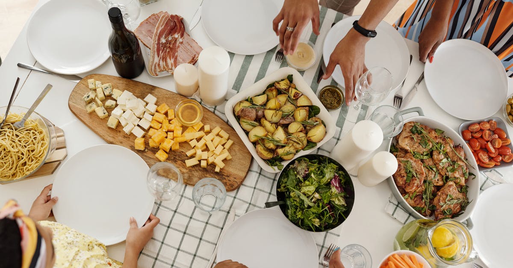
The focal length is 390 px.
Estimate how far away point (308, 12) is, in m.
1.116
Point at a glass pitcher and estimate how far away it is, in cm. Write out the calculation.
Pixel: (436, 242)
Endpoints: (395, 235), (474, 251)
Apparent span = √((474 − 395)² + (251 − 235)²) = 81 px
Actual span ≈ 19.0 cm
Depth = focal length × actual span / apparent span = 390 × 19.0 / 81 = 91.5 cm
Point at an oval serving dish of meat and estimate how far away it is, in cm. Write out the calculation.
Pixel: (433, 171)
Endpoints: (407, 111), (456, 219)
Apparent span = √((456 − 407)² + (219 − 111)²) = 119 px
Actual span ≈ 32.0 cm
Depth = focal length × actual span / apparent span = 390 × 32.0 / 119 = 104.9 cm
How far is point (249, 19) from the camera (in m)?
1.189
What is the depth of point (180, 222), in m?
1.014
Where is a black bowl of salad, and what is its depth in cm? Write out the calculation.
Pixel: (315, 192)
Endpoints: (285, 166), (344, 220)
Apparent span = √((344 − 285)² + (220 − 166)²) = 80 px
Actual span ≈ 20.5 cm
Depth = focal length × actual span / apparent span = 390 × 20.5 / 80 = 99.9 cm
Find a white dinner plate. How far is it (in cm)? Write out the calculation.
Pixel: (103, 192)
Endpoints: (54, 211), (146, 175)
Apparent span = √((146 − 54)² + (211 − 175)²) = 99 px
Actual span ≈ 25.7 cm
Depth = focal length × actual span / apparent span = 390 × 25.7 / 99 = 101.2 cm
